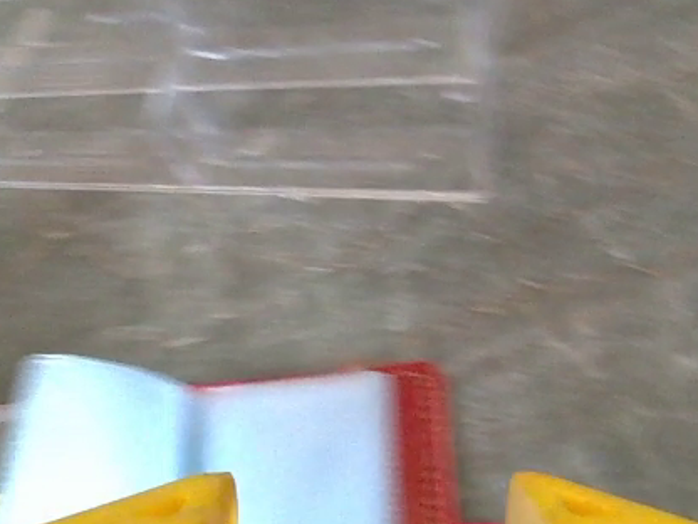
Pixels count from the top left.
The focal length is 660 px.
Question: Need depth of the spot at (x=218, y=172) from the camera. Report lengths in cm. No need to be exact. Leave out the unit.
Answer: 23

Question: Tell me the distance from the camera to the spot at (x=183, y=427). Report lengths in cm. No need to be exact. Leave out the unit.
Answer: 18

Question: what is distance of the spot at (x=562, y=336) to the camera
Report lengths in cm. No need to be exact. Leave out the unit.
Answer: 17

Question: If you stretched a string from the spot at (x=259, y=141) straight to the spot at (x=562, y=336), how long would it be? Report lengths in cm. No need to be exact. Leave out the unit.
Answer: 12

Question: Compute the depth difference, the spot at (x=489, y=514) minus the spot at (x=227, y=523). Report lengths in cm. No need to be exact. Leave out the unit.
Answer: 8

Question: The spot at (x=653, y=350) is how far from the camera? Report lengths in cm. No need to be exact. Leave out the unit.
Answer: 16

